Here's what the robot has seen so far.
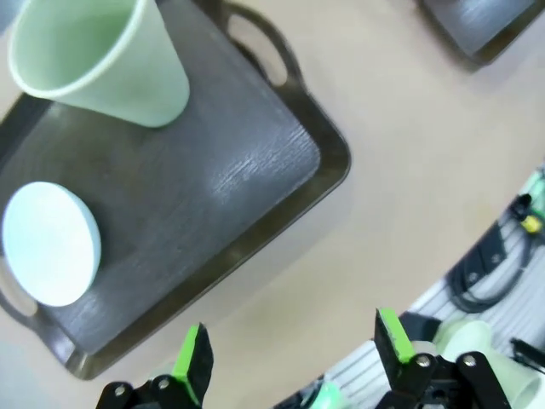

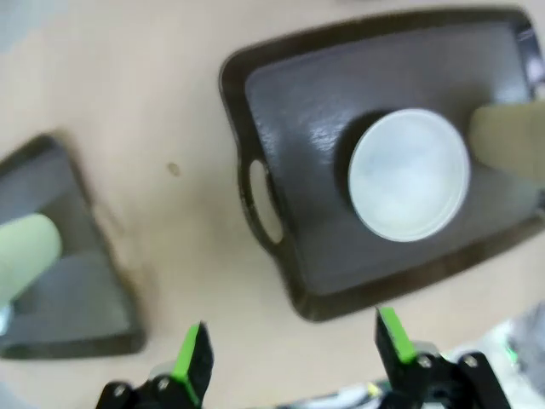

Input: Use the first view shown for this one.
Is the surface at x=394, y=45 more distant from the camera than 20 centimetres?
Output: Yep.
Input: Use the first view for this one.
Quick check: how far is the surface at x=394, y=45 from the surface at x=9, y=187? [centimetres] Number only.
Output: 44.4
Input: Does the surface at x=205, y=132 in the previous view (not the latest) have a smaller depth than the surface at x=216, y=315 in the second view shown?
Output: Yep.
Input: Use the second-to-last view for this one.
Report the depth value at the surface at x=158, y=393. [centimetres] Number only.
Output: 8.3
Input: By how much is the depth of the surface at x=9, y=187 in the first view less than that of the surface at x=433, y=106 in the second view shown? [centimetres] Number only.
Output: 5.3
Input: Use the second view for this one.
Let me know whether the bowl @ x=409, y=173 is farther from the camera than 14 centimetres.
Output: Yep.
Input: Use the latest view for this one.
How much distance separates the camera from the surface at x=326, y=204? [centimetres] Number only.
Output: 31.6
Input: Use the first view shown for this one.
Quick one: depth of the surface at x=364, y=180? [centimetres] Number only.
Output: 30.7
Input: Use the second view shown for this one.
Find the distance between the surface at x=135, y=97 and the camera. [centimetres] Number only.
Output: 26.7
